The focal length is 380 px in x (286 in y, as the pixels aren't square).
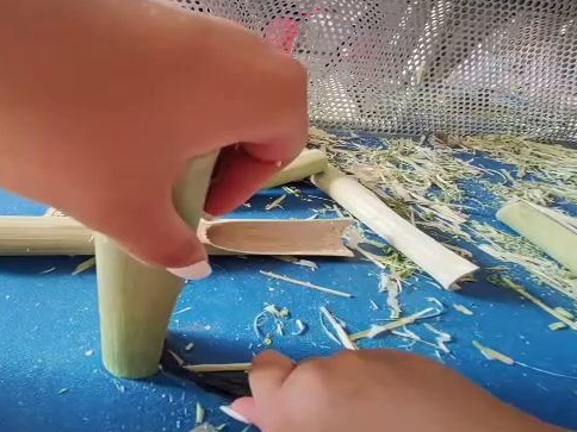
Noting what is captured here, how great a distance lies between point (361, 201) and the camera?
0.367 meters

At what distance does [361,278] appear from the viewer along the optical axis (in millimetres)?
303

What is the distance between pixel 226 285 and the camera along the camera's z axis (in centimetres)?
26.0

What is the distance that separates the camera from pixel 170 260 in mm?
99

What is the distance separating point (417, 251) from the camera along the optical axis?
0.321 meters

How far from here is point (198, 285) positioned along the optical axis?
0.829 feet

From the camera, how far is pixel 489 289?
0.330m

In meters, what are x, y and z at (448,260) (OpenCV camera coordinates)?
(0.109, 0.040, 0.306)

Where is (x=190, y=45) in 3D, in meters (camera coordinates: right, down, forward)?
(-0.017, -0.040, 0.062)

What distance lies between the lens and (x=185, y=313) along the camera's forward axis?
230mm

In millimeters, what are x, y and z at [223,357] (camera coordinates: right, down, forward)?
(-37, 100, 212)

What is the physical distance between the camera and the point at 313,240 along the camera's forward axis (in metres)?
0.311
